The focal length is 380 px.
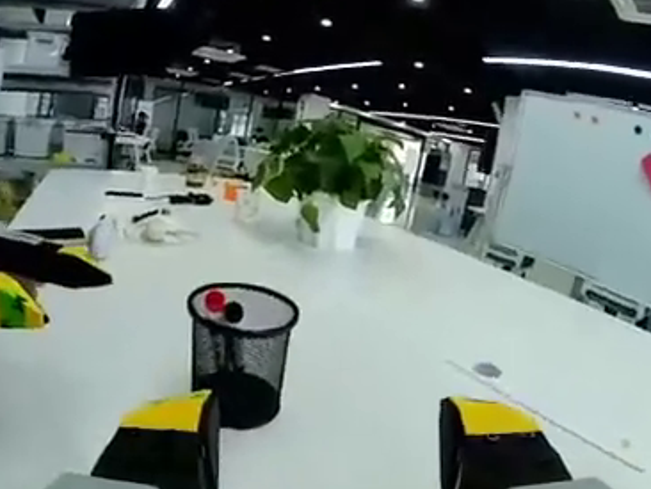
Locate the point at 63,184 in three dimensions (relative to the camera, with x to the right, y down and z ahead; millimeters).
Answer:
(-902, -203, 1052)

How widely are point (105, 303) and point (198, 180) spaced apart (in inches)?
43.83

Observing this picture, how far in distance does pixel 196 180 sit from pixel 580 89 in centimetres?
468.3

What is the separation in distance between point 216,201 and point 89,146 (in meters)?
1.336

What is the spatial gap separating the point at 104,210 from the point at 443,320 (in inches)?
32.58

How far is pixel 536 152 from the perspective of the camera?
1.183 meters

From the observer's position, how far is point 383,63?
4.932 m

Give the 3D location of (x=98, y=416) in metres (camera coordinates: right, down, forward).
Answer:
(-0.183, 0.142, 0.241)

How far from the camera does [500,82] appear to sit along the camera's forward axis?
176.15 inches

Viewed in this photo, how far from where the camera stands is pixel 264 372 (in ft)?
0.904

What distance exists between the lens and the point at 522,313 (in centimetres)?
68.0

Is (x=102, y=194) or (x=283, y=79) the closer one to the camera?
(x=102, y=194)

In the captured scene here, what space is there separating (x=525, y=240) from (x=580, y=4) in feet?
8.190

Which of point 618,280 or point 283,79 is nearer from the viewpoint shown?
point 618,280

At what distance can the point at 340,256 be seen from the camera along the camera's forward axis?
2.811ft

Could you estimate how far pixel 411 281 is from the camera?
0.765m

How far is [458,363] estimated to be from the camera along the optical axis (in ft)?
1.491

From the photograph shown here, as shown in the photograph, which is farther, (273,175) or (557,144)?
(557,144)

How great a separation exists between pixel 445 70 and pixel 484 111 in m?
0.999

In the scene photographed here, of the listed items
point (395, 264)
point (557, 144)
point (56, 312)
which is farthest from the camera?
point (557, 144)

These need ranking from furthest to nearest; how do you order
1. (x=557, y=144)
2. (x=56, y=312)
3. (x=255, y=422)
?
1. (x=557, y=144)
2. (x=56, y=312)
3. (x=255, y=422)

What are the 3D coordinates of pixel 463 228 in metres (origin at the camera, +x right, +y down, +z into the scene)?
(1.899, -0.213, 4.936)

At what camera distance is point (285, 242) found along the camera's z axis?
89.1 centimetres
